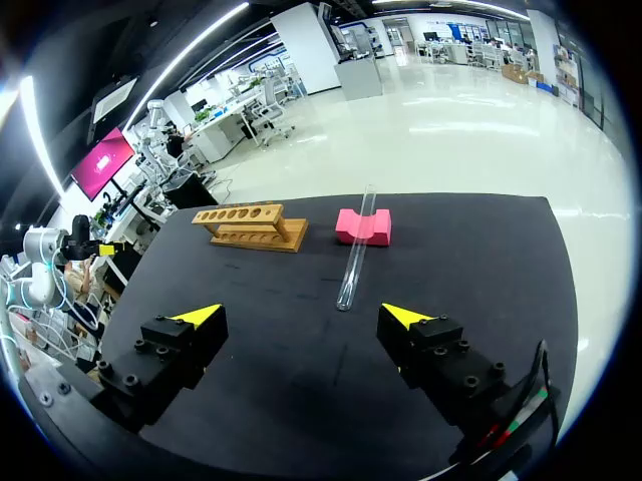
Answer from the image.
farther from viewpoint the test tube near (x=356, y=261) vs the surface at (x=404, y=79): the surface at (x=404, y=79)
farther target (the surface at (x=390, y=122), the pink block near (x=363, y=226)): the surface at (x=390, y=122)
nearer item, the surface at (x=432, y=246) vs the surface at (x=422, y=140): the surface at (x=432, y=246)
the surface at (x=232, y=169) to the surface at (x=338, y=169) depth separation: 0.97 m
